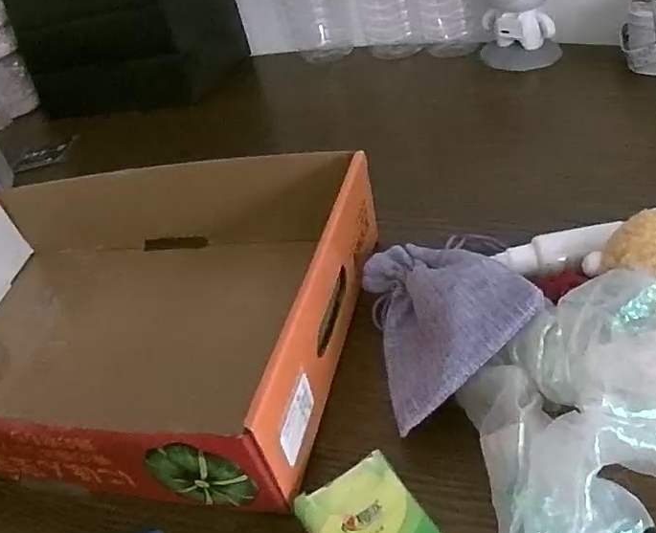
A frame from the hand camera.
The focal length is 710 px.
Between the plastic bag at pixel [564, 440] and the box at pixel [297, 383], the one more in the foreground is the plastic bag.
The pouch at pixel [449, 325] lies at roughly 350 mm from the camera.
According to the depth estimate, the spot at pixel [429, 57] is 731 mm from the camera.
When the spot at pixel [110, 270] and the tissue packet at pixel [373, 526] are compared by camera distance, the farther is the spot at pixel [110, 270].
